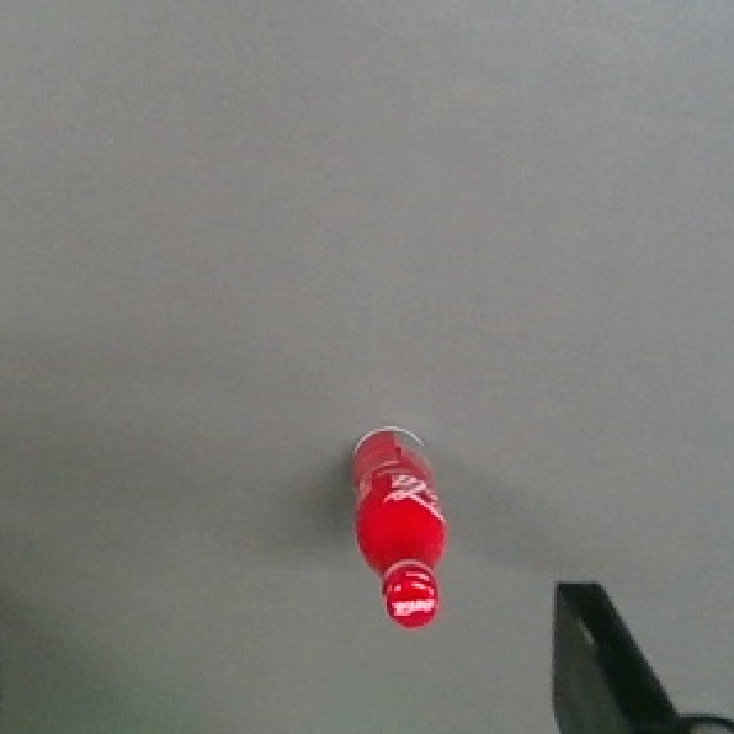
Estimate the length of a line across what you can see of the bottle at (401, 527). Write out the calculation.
Real size: about 4.6 cm
Endpoints: (359, 536), (441, 520)
Apparent size = sqrt((441 - 359)^2 + (536 - 520)^2) = 84 px
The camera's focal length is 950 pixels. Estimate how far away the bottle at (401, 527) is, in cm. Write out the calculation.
Depth = focal length * real size / apparent size = 950 * 4.6 / 84 = 52.0 cm
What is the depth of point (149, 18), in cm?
59.7
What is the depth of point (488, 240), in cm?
62.8
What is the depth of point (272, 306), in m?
0.63
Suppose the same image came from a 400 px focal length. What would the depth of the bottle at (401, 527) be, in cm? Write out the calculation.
Depth = focal length * real size / apparent size = 400 * 4.6 / 84 = 21.9 cm
